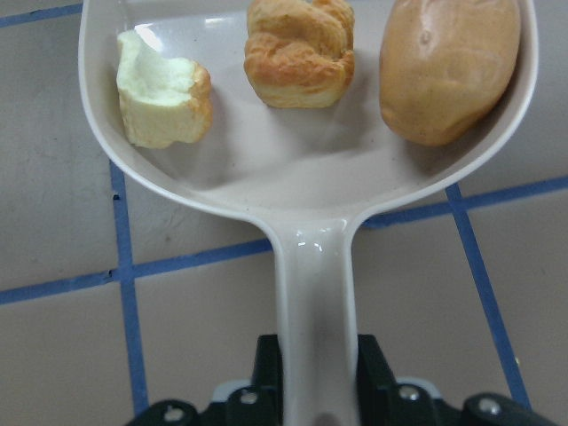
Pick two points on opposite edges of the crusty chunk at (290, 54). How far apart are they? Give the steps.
Actual size ≈ 5.9 cm
Edges: (244, 54), (353, 54)
Apparent size = 353 - 244 = 109 px
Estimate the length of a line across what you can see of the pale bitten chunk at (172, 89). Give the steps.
Actual size ≈ 4.7 cm
Edges: (117, 89), (210, 89)
Apparent size = 210 - 117 = 93 px
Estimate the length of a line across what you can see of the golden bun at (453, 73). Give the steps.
Actual size ≈ 6.0 cm
Edges: (380, 73), (513, 73)
Apparent size = 513 - 380 = 133 px
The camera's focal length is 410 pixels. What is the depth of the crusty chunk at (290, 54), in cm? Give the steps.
Depth = focal length × actual size / apparent size = 410 × 5.9 / 109 = 22.2 cm
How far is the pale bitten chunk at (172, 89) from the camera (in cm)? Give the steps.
Depth = focal length × actual size / apparent size = 410 × 4.7 / 93 = 20.7 cm
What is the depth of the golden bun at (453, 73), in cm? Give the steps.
Depth = focal length × actual size / apparent size = 410 × 6.0 / 133 = 18.5 cm
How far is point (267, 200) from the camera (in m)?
0.22
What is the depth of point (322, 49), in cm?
22.0
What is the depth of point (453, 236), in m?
0.33
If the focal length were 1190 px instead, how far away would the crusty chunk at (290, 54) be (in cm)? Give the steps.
Depth = focal length × actual size / apparent size = 1190 × 5.9 / 109 = 64.4 cm
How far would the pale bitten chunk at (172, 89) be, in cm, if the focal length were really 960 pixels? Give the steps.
Depth = focal length × actual size / apparent size = 960 × 4.7 / 93 = 48.5 cm
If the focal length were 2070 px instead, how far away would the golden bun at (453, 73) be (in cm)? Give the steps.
Depth = focal length × actual size / apparent size = 2070 × 6.0 / 133 = 93.4 cm
